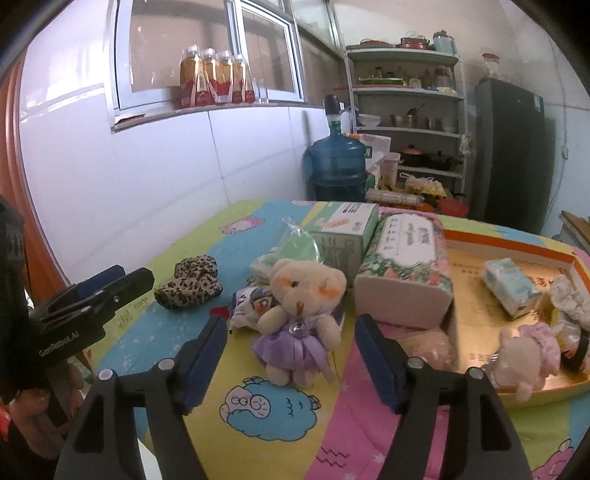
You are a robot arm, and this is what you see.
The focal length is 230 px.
Between the surface at (396, 164) and the surface at (315, 315), the one more in the foreground is the surface at (315, 315).
Weighing the bear at (301, 325) against the surface at (277, 89) for camera distance, the nearer is the bear at (301, 325).
From the viewpoint of this photo, the surface at (313, 105) is 99.7 cm away.
The depth of the surface at (349, 422) is 12.5 cm.
Comparing the surface at (139, 341) and the surface at (382, 297), the more distant object is the surface at (139, 341).
